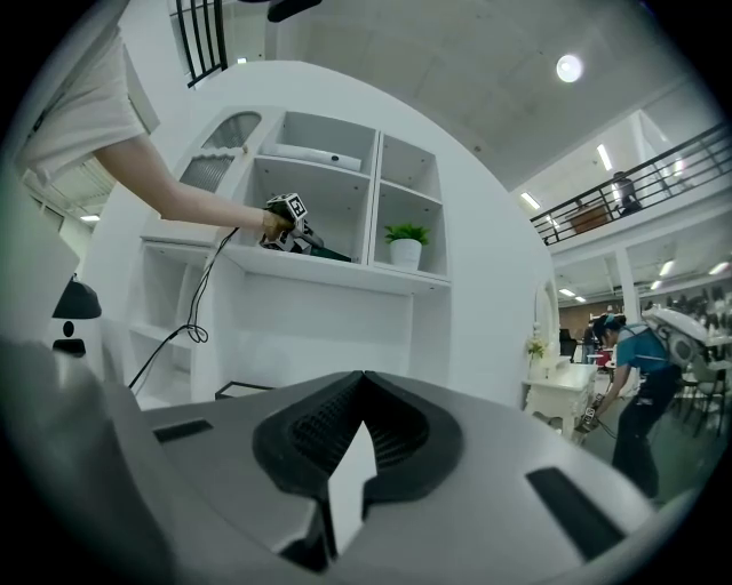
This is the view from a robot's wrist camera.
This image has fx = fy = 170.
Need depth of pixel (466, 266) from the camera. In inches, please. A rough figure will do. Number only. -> 34
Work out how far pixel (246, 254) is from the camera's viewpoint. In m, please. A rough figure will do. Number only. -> 0.39
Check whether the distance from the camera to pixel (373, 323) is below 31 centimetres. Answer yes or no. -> No.
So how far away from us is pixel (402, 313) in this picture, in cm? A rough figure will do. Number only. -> 72
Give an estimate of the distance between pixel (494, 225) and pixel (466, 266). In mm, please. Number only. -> 560
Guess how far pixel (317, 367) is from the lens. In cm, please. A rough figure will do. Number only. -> 58
